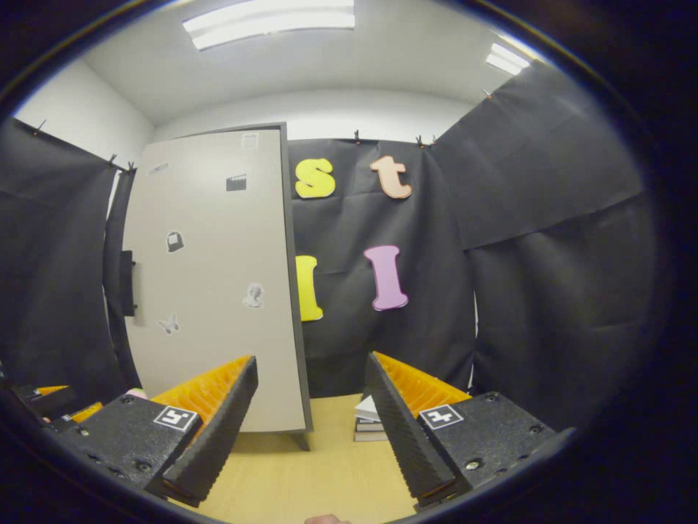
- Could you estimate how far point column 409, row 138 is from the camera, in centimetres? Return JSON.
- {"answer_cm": 107.0}
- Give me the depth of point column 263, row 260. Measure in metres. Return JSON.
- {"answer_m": 0.410}
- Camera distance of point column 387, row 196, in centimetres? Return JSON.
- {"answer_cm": 95.9}
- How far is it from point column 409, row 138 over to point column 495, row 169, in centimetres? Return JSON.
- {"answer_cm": 56.9}
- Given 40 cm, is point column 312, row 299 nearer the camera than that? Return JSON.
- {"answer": false}
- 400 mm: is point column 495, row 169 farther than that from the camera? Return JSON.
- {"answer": true}
